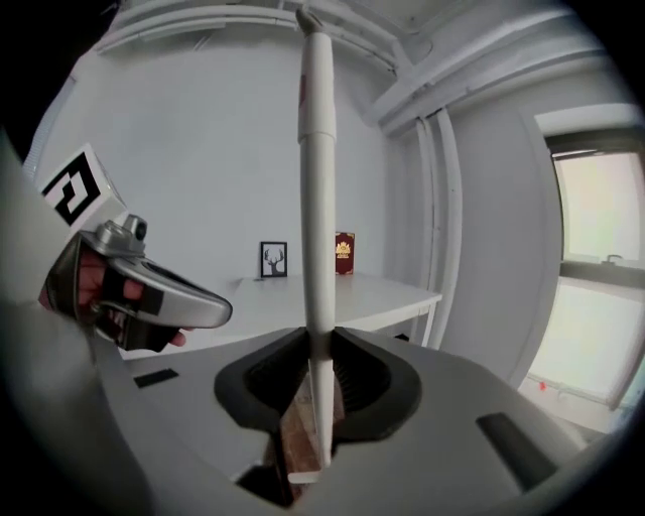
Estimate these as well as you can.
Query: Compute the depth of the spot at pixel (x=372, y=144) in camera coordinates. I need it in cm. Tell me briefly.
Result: Maybe 105.8 cm.
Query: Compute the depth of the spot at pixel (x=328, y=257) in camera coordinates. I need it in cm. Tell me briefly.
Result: Maybe 9.5 cm.
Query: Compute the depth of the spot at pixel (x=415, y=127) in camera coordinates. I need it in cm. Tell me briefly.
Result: Maybe 99.1 cm.
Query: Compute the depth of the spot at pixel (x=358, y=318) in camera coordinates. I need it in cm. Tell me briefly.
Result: Maybe 39.4 cm.
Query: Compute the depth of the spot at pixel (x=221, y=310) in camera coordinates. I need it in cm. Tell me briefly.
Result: Maybe 10.9 cm.
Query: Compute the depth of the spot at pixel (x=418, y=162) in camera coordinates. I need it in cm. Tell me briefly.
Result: Maybe 109.4 cm.
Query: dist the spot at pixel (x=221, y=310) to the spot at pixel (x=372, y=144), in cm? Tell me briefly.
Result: 143.8 cm or so.
